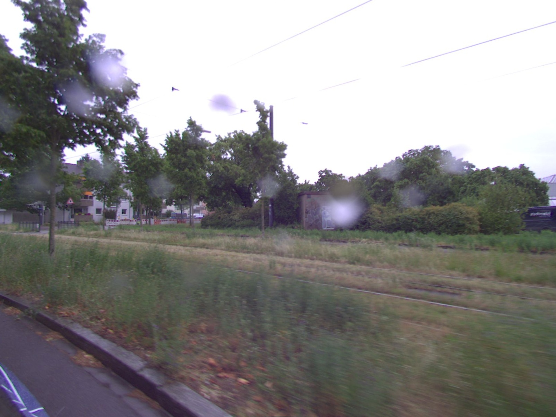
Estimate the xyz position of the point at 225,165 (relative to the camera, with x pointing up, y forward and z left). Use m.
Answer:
(4.64, 38.30, 5.75)

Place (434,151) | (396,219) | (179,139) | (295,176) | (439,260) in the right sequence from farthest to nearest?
(434,151) → (295,176) → (396,219) → (179,139) → (439,260)

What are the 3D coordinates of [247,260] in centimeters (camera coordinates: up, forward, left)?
(-167, 1140, 101)

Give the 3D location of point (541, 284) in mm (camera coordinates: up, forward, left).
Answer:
(-1713, 7970, -6115)

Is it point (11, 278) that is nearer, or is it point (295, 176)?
point (11, 278)

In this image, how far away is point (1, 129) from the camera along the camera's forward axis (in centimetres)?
690

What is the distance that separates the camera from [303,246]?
14061 mm

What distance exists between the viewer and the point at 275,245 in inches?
613

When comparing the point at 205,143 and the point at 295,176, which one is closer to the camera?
the point at 205,143

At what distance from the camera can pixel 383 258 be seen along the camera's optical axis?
11.5 m

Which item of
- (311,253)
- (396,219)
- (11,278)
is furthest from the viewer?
(396,219)

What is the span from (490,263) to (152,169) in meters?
21.4

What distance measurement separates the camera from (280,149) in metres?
18.3

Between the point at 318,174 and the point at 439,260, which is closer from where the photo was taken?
the point at 439,260

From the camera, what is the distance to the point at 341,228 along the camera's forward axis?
1054 inches

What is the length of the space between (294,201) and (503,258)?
21101 mm

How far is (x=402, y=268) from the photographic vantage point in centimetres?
1025

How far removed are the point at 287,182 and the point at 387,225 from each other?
942 centimetres

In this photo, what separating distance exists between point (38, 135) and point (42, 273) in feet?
9.19

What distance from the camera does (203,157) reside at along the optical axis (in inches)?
842

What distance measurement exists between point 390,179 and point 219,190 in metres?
19.0

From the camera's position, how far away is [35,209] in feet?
193

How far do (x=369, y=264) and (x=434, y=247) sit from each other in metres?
3.31
